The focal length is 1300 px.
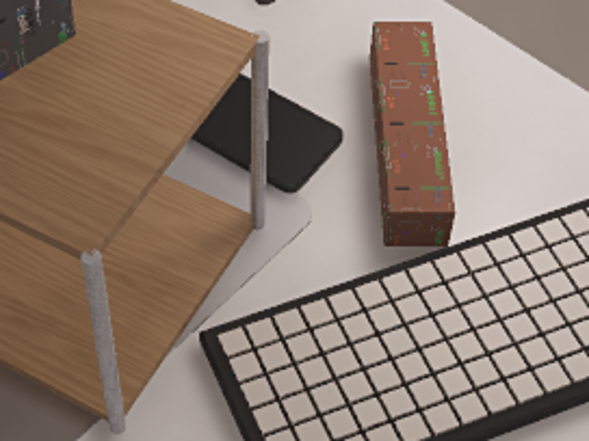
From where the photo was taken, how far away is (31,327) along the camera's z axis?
0.825 metres

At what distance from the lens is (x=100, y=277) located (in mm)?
657

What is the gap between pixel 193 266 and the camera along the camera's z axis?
0.857 m

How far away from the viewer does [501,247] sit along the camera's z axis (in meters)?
0.867

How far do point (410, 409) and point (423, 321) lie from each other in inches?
2.51

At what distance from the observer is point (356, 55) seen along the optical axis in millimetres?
990

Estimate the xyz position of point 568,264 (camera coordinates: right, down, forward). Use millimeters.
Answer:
(177, 28, 861)

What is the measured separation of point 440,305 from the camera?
2.751 ft

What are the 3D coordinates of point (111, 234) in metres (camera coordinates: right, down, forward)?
(-0.094, 0.007, 0.659)

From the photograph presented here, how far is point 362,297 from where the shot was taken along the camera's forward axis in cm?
84.0

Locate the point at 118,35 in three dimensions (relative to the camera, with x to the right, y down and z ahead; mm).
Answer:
(-102, -107, 739)

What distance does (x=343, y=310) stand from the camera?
2.735ft

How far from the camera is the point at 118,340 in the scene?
2.695ft
